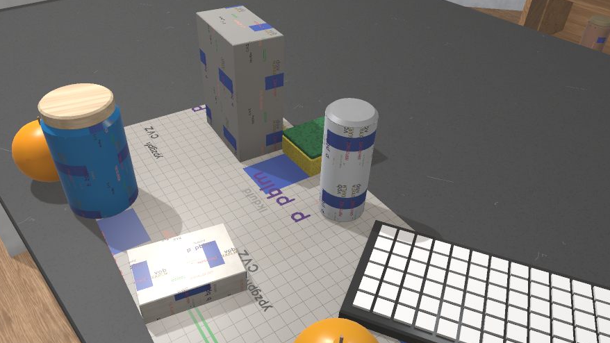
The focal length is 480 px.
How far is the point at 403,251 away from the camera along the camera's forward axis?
0.486 m

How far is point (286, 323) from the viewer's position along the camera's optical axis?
433 millimetres

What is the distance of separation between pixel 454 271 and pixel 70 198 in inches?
15.96

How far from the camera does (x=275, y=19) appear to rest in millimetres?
1025

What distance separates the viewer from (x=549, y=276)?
47.1 cm

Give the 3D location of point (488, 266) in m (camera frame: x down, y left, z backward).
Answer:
(0.095, -0.183, -0.477)

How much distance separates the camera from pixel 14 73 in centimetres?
78.9

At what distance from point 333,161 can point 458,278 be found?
16.7cm

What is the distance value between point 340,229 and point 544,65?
23.77 inches

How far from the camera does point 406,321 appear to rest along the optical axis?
420 mm

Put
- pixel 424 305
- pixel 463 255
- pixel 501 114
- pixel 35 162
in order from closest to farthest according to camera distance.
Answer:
pixel 424 305 → pixel 463 255 → pixel 35 162 → pixel 501 114

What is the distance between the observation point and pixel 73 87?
0.488 m

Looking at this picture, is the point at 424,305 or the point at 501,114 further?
the point at 501,114

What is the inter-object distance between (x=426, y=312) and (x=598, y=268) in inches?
8.40

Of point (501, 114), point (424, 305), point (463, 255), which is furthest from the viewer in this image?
point (501, 114)

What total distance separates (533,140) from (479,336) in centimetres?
38.1

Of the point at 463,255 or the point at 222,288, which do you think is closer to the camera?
the point at 222,288

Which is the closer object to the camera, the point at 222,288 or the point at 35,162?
the point at 222,288

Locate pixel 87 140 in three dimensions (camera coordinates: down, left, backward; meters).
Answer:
(-0.030, 0.210, -0.462)

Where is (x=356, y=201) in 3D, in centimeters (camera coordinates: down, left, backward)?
(3.2, -5.6, -51.9)

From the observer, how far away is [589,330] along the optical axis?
42.3 cm

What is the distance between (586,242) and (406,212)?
0.652 feet

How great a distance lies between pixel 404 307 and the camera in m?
0.432
